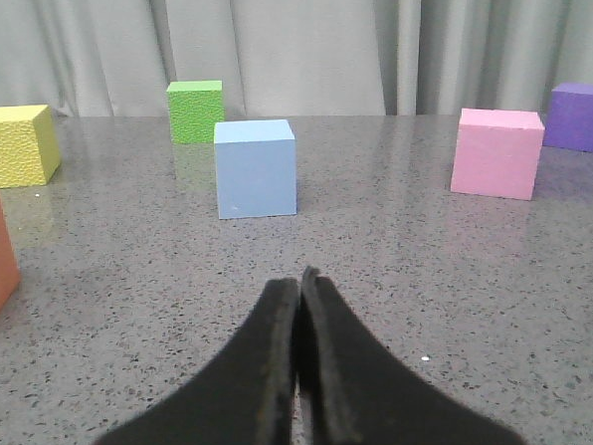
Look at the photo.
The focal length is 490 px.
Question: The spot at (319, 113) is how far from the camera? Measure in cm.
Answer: 68.2 cm

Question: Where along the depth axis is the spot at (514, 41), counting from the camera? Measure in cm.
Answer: 64.9 cm

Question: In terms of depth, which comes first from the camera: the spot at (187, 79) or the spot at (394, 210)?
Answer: The spot at (394, 210)

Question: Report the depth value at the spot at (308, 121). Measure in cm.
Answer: 64.7 cm

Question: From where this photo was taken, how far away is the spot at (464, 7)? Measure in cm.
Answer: 63.0 cm

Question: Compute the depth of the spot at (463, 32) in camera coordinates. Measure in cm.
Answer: 64.3 cm

